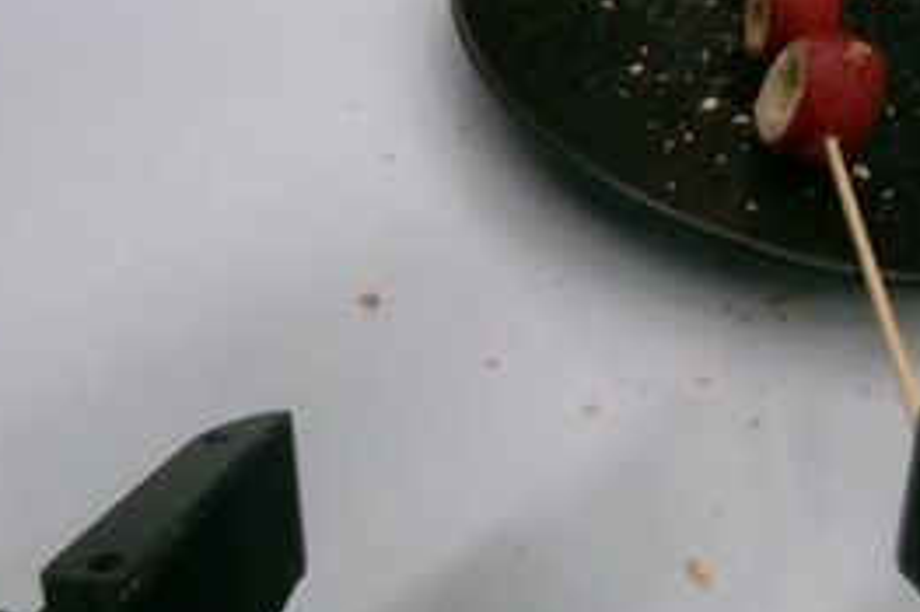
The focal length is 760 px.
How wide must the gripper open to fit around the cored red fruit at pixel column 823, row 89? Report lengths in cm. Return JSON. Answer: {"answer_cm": 3.0}
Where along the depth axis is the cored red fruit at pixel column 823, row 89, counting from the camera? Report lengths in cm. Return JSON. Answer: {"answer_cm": 17.6}
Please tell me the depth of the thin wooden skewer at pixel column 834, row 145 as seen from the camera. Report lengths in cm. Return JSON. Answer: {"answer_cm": 17.9}
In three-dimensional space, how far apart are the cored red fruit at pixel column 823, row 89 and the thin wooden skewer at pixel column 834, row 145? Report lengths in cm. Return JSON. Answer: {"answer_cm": 1.3}
